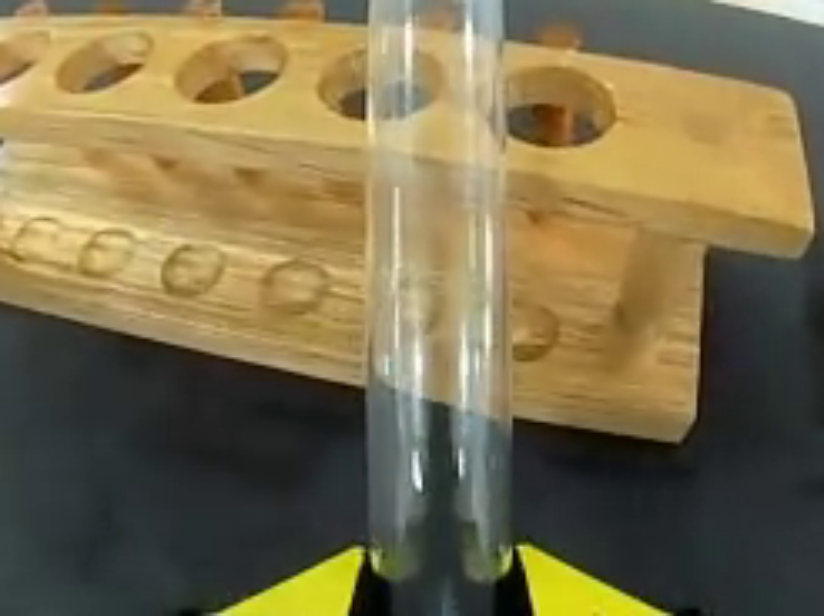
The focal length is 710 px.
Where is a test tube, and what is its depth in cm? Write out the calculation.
Pixel: (433, 78)
Edge pixels: (369, 470), (506, 469)
Size in the image = sqrt((506 - 369)^2 + (470 - 469)^2) = 137 px
Physical size ≈ 2.0 cm
Depth = focal length * physical size / size in the image = 710 * 2.0 / 137 = 10.4 cm
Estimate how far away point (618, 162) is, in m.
0.107
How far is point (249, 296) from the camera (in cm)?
17.7
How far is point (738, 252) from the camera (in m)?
0.205
